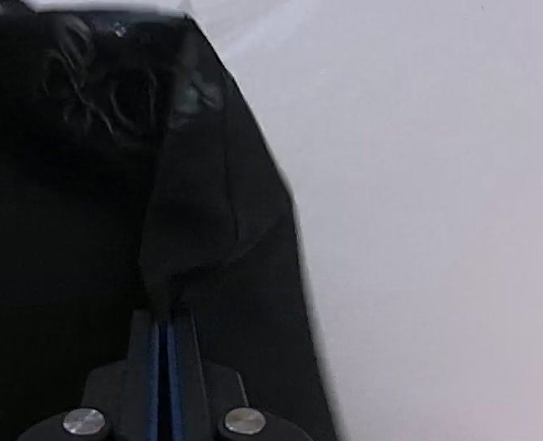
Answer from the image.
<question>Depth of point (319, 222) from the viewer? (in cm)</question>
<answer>Roughly 23.4 cm.</answer>
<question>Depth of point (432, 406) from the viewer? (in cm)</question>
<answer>Roughly 20.5 cm.</answer>
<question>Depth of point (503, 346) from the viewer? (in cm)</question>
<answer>Roughly 22.6 cm.</answer>
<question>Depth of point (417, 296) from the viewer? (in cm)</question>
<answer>Roughly 22.7 cm.</answer>
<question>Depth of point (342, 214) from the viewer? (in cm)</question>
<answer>Roughly 23.9 cm.</answer>
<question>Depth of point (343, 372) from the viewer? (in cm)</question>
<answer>Roughly 20.4 cm.</answer>
